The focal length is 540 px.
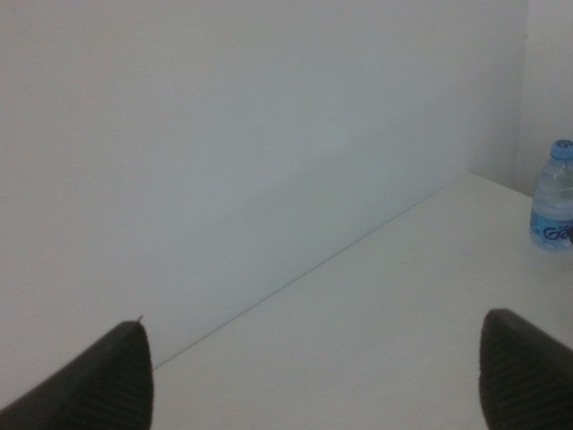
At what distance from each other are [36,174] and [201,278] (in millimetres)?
252

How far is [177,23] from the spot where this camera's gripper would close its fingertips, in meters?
0.486

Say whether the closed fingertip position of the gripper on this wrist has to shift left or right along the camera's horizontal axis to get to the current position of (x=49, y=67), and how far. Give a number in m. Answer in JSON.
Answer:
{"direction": "left", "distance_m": 0.218}

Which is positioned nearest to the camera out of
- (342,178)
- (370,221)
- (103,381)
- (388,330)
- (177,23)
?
(103,381)

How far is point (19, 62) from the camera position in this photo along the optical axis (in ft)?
1.559

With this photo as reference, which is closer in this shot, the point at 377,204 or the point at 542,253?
the point at 542,253

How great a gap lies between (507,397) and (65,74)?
0.492 m

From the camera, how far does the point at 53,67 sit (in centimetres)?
49.2

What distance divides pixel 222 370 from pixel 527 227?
48.7cm

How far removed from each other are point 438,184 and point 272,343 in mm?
403

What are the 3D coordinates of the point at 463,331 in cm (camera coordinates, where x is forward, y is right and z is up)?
(67.3, 22.3, -14.7)

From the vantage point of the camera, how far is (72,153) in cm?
53.7

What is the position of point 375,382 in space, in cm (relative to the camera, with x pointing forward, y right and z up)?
(64.2, 10.6, -20.1)

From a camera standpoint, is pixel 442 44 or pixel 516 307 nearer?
pixel 516 307

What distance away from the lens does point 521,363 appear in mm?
97

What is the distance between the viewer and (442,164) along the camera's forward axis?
89.3cm

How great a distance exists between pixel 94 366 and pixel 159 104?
502 millimetres

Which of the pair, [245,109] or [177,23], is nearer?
[177,23]

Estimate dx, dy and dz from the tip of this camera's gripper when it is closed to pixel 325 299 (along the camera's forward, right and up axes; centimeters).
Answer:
(64.9, 4.7, -9.1)

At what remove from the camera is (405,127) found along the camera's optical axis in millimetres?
802

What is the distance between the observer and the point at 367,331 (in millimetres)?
706

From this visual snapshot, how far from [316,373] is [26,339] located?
335mm

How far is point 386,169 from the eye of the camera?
0.818m

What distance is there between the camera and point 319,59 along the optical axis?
25.84 inches

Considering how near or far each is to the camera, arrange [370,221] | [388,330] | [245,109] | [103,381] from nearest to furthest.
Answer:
[103,381]
[245,109]
[388,330]
[370,221]

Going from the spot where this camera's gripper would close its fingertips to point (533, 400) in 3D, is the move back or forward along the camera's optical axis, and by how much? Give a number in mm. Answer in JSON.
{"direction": "back", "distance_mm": 25}

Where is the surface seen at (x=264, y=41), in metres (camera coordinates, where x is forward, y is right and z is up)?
(0.603, -0.024, 0.193)
